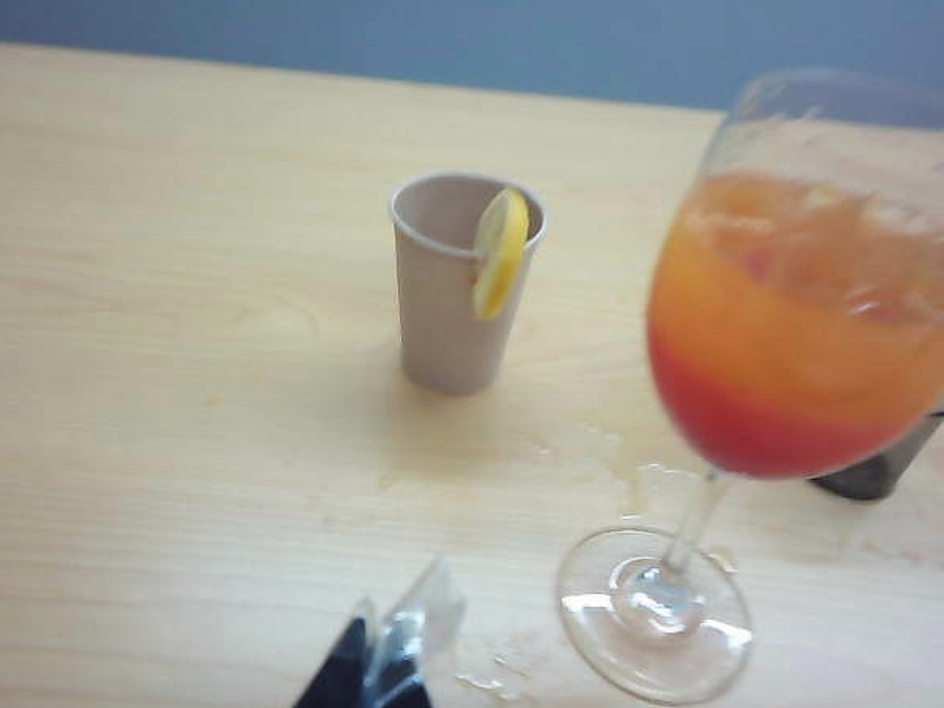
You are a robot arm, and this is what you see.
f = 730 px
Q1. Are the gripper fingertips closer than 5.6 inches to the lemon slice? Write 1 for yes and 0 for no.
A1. 0

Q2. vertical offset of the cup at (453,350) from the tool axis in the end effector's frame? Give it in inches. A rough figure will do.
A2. 3 inches down

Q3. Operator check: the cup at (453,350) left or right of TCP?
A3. right

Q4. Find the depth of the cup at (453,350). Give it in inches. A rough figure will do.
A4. ~14 inches

